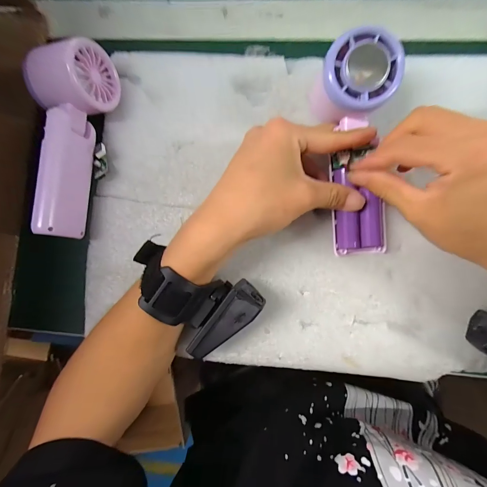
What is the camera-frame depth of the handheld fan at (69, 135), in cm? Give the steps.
Edge pixels: (70, 37), (80, 239)
True size across the line of sight: about 17.6 cm
Apparent size = sqrt((80 - 70)^2 + (239 - 37)^2) = 202 px
Focal length: about 280 px
Depth = focal length * true size / apparent size = 280 * 17.6 / 202 = 24.4 cm
